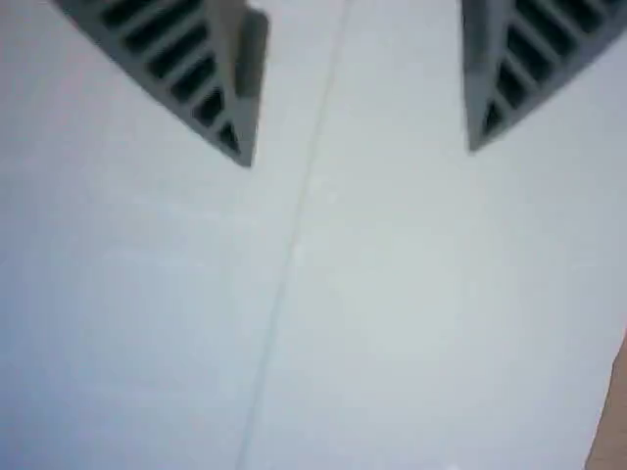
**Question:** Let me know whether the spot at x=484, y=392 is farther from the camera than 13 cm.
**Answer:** yes

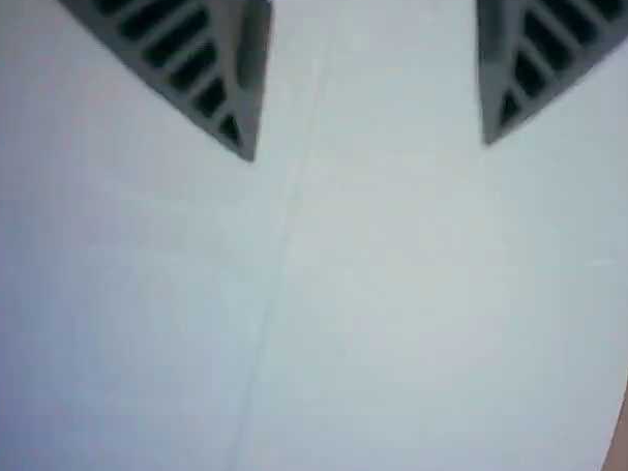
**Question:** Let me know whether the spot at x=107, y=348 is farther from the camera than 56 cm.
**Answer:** no

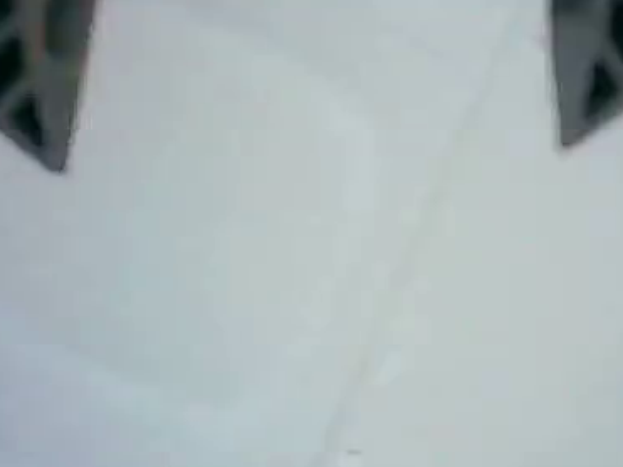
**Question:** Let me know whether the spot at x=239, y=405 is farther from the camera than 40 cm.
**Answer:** no

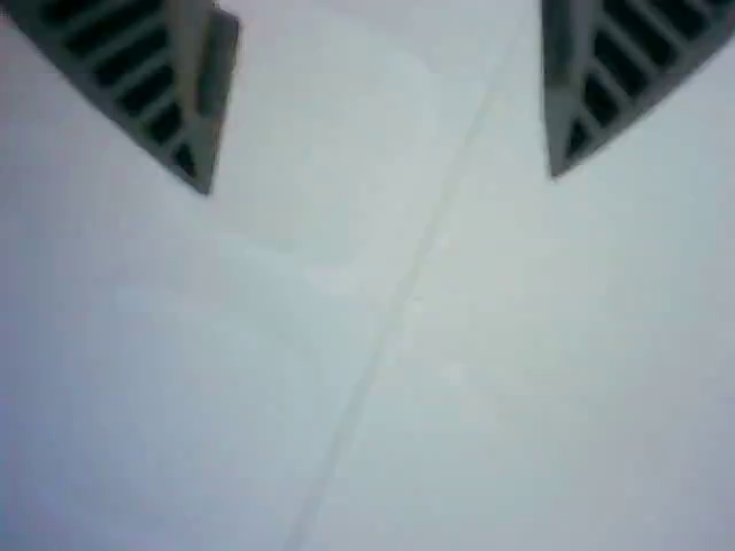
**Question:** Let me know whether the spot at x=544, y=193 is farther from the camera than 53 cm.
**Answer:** no

